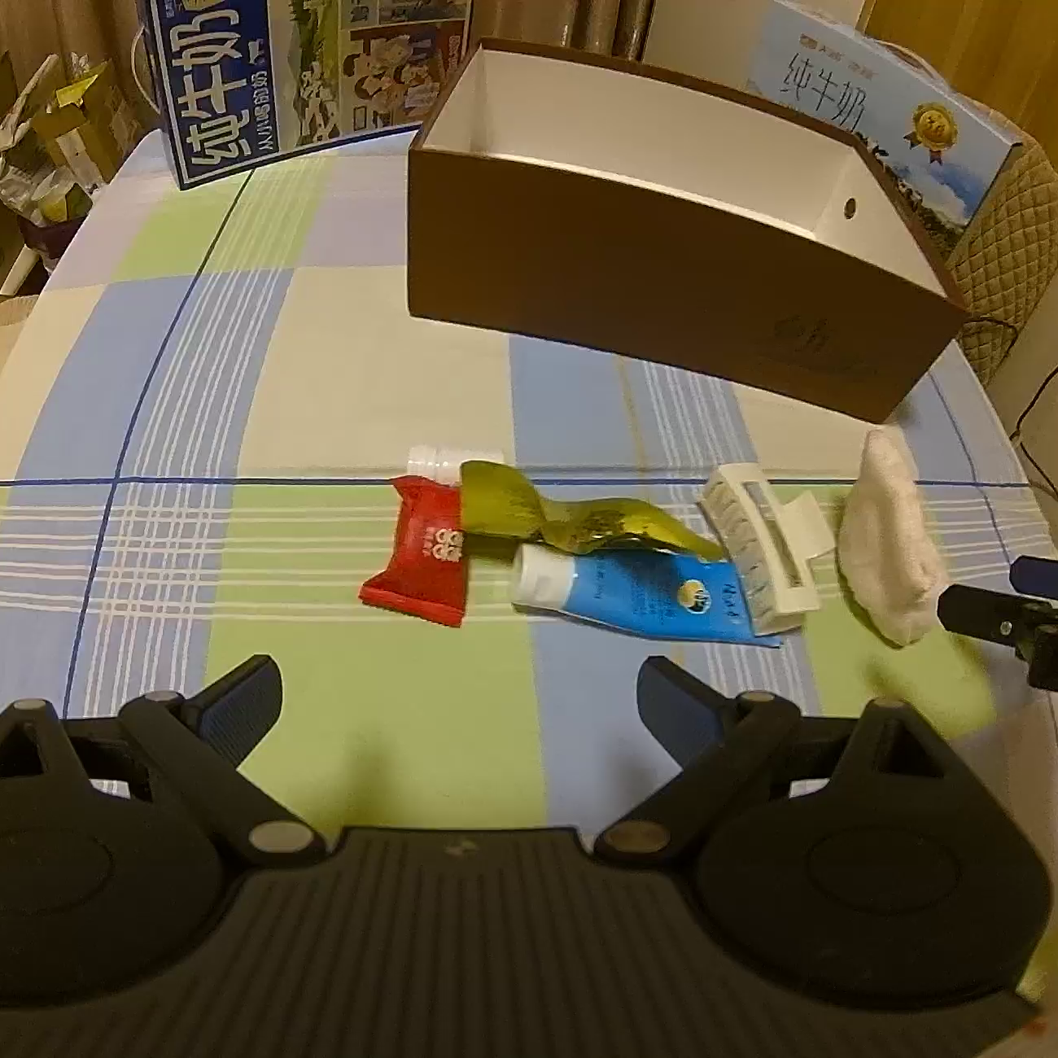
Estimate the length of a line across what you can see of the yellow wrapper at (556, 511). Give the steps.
Physical span: about 10.7 cm
Opposite edges: (461, 493), (718, 544)
Span in the image = sqrt((718 - 461)^2 + (544 - 493)^2) = 262 px
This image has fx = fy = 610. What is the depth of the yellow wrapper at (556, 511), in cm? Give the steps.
Depth = focal length * physical span / span in the image = 610 * 10.7 / 262 = 24.9 cm
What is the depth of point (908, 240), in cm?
31.4
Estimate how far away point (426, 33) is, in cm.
40.9
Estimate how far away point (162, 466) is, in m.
0.30
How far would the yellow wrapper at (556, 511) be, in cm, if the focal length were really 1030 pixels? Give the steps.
Depth = focal length * physical span / span in the image = 1030 * 10.7 / 262 = 42.1 cm
